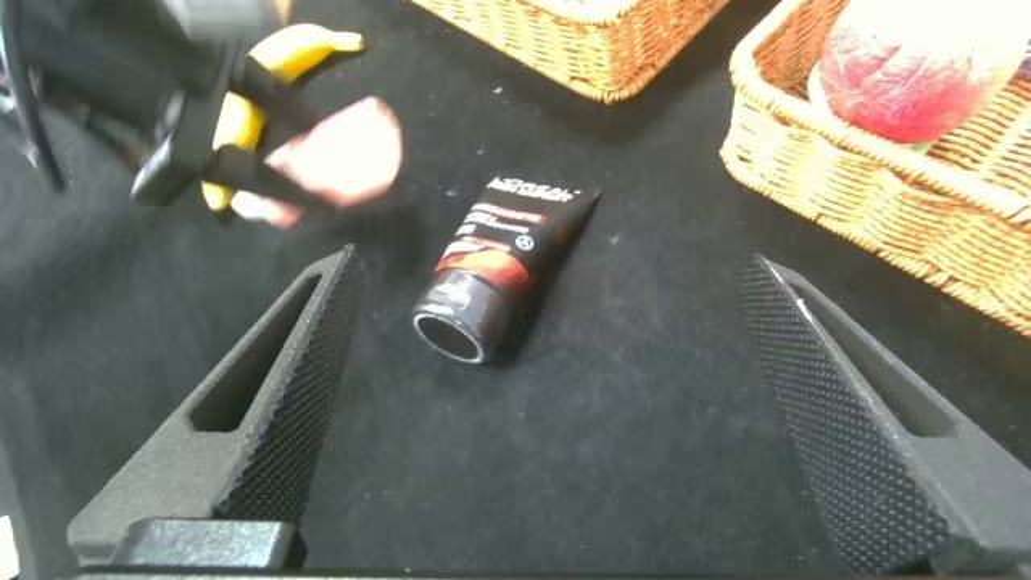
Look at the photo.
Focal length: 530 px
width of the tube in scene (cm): 5.4
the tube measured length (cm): 12.1
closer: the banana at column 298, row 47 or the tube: tube
